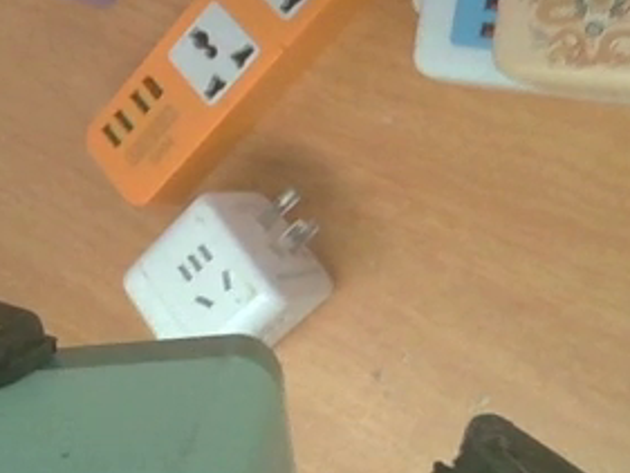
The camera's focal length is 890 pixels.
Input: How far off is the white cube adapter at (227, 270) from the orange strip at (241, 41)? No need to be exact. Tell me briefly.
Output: Just about 10 centimeters.
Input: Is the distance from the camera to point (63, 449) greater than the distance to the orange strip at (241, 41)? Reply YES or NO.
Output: NO
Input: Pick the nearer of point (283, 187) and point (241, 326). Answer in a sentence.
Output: It's point (241, 326).
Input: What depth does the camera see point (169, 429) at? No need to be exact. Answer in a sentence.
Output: I'd estimate 9 centimeters.
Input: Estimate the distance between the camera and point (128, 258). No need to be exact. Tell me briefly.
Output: About 44 centimeters.
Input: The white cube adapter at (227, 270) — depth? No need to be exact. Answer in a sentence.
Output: I'd estimate 35 centimeters.
